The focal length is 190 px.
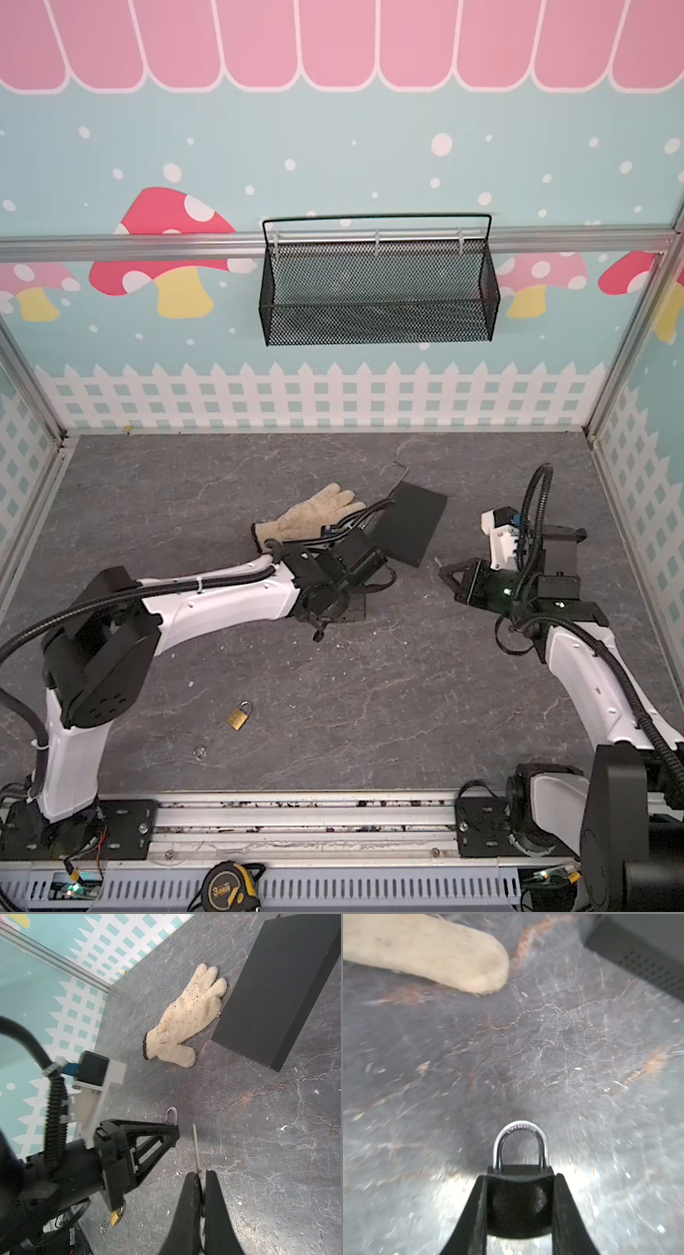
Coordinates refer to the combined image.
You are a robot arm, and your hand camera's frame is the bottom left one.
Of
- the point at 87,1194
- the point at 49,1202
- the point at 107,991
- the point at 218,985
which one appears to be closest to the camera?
the point at 49,1202

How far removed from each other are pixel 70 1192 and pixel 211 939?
1.363 feet

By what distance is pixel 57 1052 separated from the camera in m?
0.794

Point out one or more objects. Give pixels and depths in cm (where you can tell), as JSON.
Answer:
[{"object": "thin metal key", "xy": [195, 1147]}, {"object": "shackle", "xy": [172, 1114], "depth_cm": 33.7}]

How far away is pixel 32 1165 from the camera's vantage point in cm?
20.8

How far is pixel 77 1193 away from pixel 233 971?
0.334 m

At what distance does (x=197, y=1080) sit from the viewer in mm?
302

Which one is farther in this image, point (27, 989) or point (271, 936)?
point (27, 989)

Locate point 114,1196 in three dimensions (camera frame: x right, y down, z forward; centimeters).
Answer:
(-5.3, 10.2, 20.2)

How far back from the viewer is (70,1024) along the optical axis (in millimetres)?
817

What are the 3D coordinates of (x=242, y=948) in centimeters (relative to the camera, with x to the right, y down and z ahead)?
(11.3, -20.0, 27.7)

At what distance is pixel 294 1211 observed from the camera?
6.54 inches

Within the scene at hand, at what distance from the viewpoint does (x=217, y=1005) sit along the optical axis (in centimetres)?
28.5

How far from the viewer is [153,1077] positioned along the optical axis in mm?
410

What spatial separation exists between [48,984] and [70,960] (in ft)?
0.365

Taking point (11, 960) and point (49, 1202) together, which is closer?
point (49, 1202)

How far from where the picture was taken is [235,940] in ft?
0.958

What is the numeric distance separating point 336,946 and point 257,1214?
267mm
